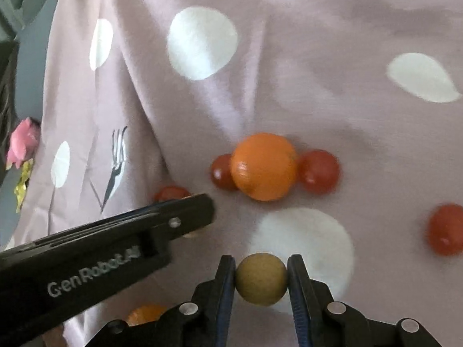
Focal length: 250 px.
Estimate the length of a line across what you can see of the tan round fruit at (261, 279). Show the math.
Real span ≈ 2.4 cm
Edges: (261, 252), (261, 306)
Span in pixels = 306 - 252 = 54 px
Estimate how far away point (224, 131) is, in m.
0.188
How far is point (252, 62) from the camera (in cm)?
17.5
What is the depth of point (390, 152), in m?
0.154
